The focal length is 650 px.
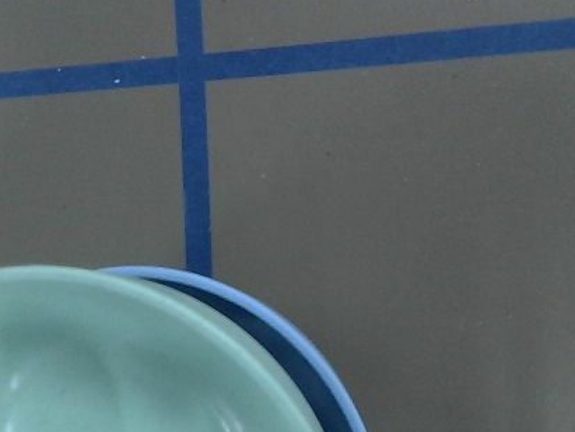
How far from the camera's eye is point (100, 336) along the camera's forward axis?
18.9 centimetres

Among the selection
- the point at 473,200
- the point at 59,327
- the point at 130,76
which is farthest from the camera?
the point at 130,76

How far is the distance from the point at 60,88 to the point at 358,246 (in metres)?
0.127

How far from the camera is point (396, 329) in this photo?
8.80 inches

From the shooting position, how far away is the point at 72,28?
242 mm

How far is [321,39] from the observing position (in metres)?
0.226

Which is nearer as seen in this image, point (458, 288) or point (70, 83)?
point (458, 288)

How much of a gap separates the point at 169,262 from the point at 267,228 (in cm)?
3.9

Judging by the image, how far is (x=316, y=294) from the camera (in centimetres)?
22.8

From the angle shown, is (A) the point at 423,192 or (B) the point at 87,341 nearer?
(B) the point at 87,341

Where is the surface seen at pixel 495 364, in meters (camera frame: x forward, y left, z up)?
(0.218, -0.070, -0.050)

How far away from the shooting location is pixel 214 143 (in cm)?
23.3

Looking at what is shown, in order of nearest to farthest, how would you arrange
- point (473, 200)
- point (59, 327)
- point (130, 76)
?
1. point (59, 327)
2. point (473, 200)
3. point (130, 76)

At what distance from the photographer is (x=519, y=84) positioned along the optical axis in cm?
21.5

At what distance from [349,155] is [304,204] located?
0.077 ft

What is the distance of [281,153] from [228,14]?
5.4 cm

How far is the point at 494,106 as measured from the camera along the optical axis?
216 mm

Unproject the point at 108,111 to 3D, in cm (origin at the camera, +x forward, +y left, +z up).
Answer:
(24.0, 6.7, 3.9)

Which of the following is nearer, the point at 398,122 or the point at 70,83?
the point at 398,122

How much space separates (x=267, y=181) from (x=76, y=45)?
9.0cm

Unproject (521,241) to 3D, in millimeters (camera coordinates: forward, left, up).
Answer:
(216, -78, -8)

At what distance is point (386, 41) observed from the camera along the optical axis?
0.222 metres

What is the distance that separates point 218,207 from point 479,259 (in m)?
0.092
